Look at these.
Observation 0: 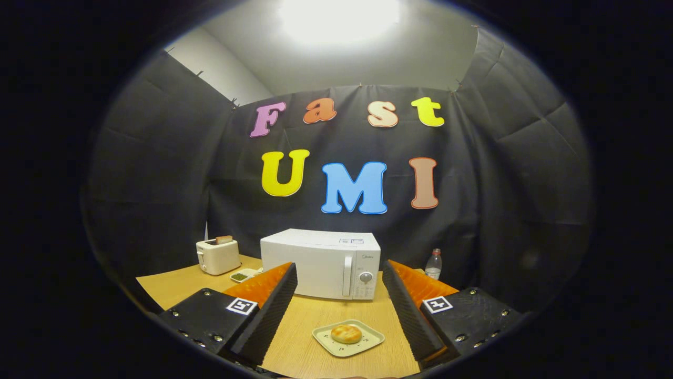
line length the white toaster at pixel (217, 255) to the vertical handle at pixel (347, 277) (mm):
576
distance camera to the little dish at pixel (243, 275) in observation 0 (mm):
612
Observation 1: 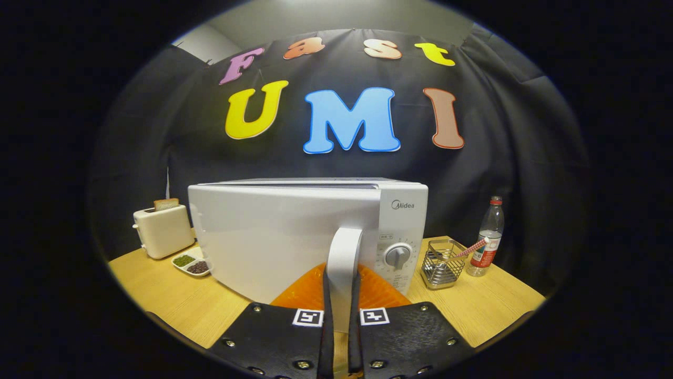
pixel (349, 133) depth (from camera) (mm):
554
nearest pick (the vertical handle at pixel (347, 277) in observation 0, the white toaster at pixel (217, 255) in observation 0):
vertical handle
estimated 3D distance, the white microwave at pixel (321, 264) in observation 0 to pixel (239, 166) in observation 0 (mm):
936
